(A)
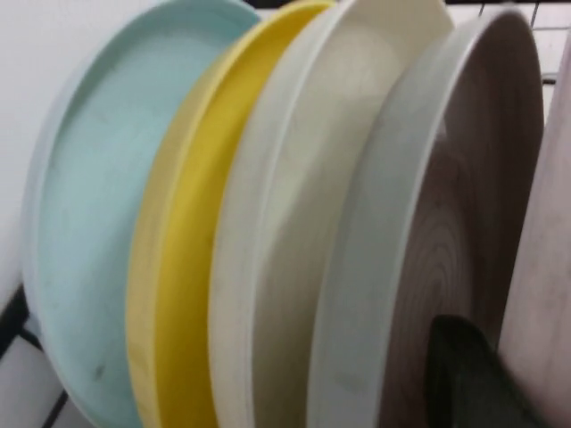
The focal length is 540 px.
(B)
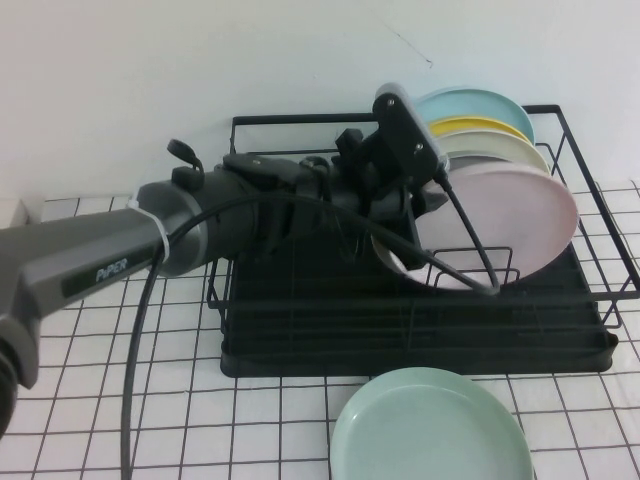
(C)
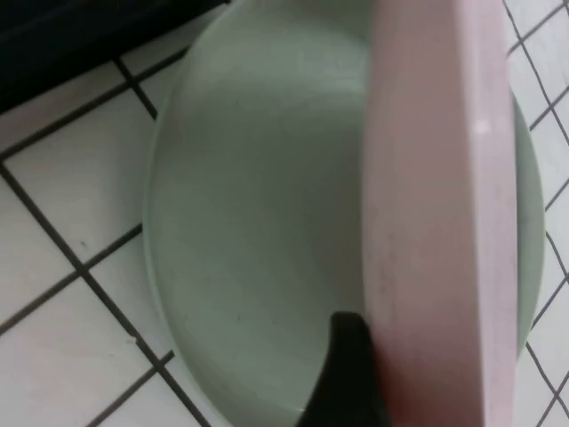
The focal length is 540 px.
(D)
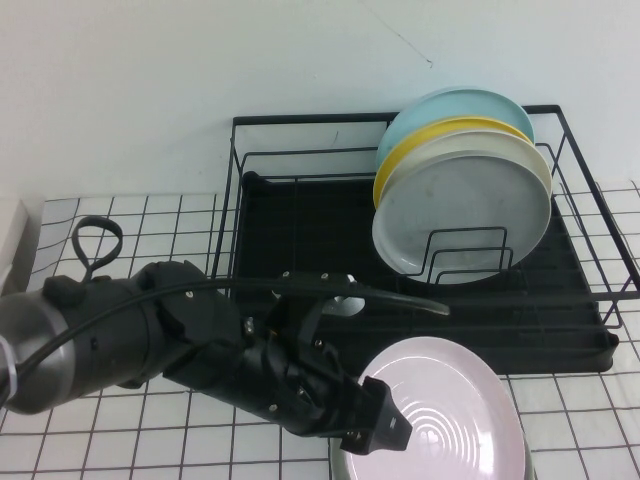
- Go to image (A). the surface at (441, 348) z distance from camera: 10.3 cm.
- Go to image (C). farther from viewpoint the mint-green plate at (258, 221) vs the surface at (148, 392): The mint-green plate at (258, 221).
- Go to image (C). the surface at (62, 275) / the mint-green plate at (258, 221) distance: 7.2 cm.
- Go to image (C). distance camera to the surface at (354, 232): 22.8 cm.
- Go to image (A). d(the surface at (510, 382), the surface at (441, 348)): 1.7 cm.
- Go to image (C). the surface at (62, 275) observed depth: 17.0 cm.
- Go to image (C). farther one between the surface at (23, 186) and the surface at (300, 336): The surface at (300, 336).
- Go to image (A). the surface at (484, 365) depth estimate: 9.1 cm.
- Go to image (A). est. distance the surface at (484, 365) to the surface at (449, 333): 1.3 cm.
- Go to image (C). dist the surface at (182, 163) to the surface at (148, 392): 7.9 cm.
